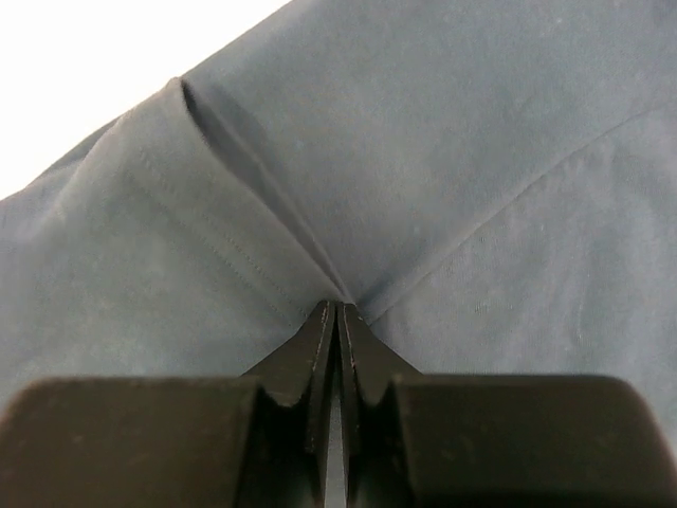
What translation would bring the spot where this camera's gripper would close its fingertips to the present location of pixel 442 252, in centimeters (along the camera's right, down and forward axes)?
(4.1, -2.1, 0.8)

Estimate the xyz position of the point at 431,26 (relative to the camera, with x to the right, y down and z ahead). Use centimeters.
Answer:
(3.5, -8.1, 14.8)

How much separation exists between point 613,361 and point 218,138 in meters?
0.180

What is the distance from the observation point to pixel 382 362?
8.8 cm

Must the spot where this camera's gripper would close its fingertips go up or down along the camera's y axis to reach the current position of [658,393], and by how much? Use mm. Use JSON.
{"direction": "down", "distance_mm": 40}

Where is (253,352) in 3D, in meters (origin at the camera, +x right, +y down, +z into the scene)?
(-0.028, 0.035, 0.144)

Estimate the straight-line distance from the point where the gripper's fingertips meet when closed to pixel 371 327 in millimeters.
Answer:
16

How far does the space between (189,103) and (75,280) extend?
67mm

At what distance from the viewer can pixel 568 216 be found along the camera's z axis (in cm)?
16.6

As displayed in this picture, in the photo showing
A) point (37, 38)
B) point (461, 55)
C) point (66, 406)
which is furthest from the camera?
point (461, 55)

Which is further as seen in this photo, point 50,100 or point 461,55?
point 461,55

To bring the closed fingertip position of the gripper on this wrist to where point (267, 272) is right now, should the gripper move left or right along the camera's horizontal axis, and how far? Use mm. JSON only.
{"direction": "left", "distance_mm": 23}

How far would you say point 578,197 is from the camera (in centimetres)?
16.6

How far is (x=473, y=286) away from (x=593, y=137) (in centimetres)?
7.8

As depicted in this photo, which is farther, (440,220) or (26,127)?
(440,220)

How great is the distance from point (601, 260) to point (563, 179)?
0.122 feet

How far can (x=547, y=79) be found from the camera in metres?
0.159

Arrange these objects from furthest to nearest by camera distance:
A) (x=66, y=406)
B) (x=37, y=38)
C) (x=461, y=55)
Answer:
(x=461, y=55)
(x=37, y=38)
(x=66, y=406)

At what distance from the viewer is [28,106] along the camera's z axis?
123mm

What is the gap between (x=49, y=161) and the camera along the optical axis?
0.128 metres

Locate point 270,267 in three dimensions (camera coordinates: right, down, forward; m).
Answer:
(-0.022, 0.005, 0.144)

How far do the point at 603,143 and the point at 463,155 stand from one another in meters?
0.062

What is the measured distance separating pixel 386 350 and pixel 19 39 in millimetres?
135

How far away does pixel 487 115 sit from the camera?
15.6 cm

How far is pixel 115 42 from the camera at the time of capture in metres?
0.124

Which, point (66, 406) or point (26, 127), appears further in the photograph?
point (26, 127)

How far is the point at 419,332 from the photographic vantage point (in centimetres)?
15.8
